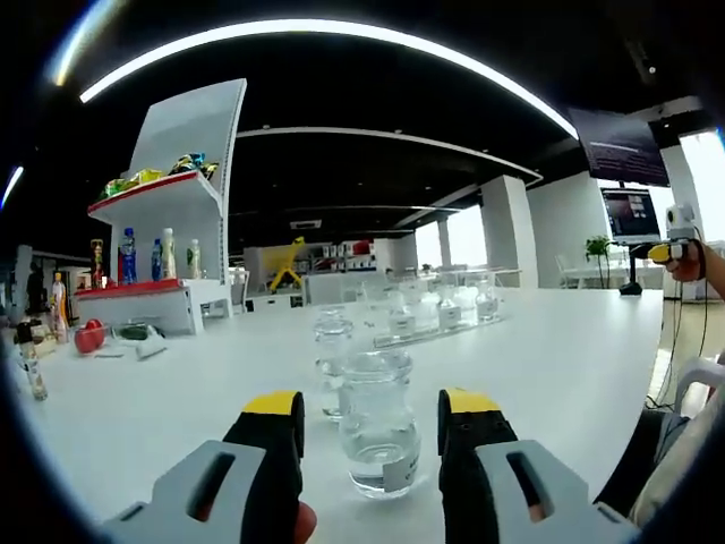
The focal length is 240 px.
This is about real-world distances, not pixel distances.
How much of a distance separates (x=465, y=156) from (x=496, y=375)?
418.5 centimetres

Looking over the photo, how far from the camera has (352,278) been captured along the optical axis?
1.342 meters

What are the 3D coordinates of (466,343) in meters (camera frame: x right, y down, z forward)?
(0.166, 0.118, 0.381)

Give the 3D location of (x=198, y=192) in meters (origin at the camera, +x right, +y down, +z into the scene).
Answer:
(-0.643, -0.313, 0.692)

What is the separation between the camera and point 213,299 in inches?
29.86

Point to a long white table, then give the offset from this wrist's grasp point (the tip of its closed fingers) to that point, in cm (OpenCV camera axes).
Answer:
(566, 351), offset (28.4, 5.9, 12.0)

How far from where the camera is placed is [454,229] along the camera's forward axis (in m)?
5.888

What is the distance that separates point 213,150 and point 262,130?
191.0cm

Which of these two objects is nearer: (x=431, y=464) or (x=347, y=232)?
(x=431, y=464)

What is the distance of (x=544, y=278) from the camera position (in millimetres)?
4448

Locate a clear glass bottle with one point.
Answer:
(377,425)

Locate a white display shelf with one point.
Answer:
(170, 227)

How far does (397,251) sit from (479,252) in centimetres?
206.6

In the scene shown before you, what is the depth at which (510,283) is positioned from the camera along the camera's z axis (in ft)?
12.804

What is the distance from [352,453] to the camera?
0.105 m

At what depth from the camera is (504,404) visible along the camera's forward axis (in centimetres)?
17.9

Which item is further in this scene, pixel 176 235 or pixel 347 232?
pixel 347 232

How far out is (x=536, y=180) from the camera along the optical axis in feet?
13.401

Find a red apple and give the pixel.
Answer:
(93, 332)

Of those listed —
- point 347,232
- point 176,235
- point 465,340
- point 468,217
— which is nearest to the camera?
point 465,340

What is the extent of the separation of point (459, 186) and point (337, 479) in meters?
5.419

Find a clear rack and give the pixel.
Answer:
[436,323]
